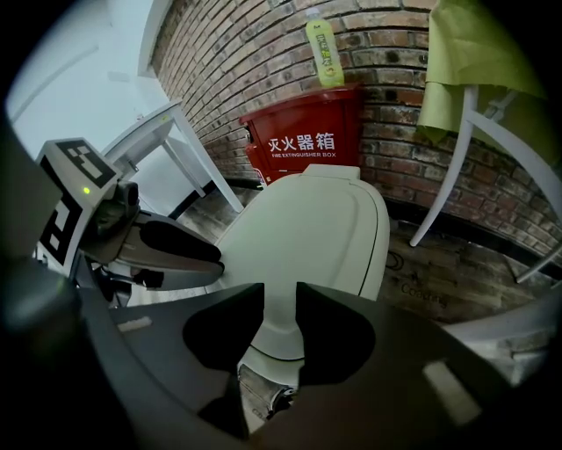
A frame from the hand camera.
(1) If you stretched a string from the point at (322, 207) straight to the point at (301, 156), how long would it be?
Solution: I'd say 0.288 m.
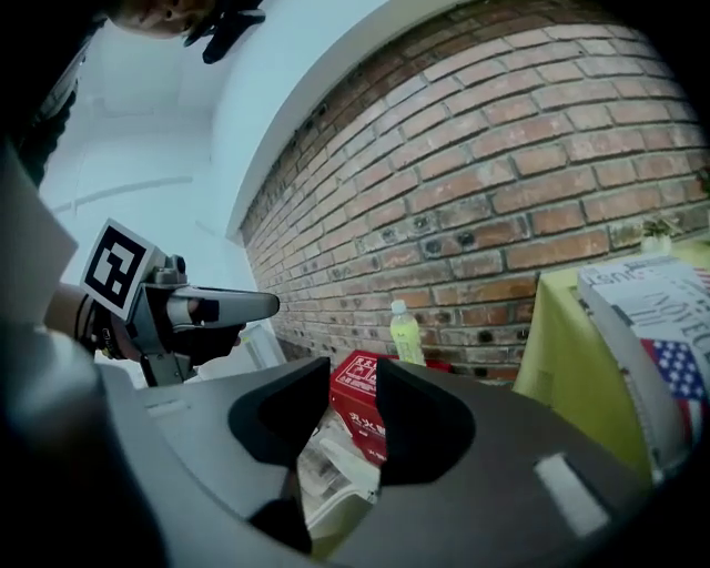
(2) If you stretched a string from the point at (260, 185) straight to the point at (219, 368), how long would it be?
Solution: I'd say 1.466 m.
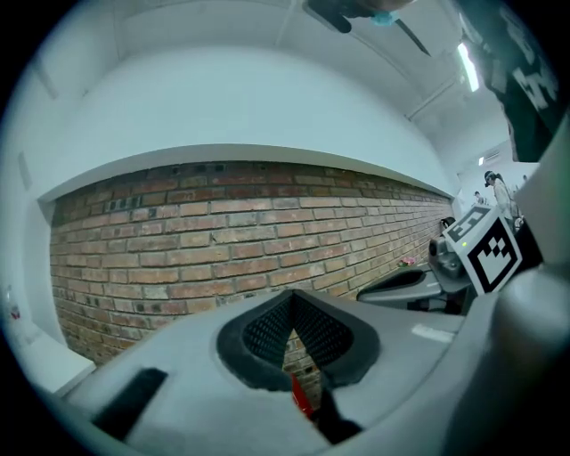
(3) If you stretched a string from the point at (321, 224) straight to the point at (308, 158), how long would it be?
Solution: I'd say 0.300 m.
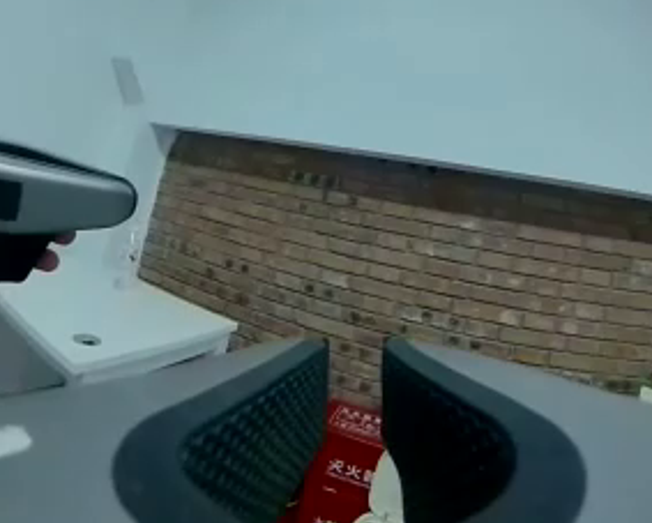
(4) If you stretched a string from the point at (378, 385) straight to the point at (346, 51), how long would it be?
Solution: I'd say 1.238 m.
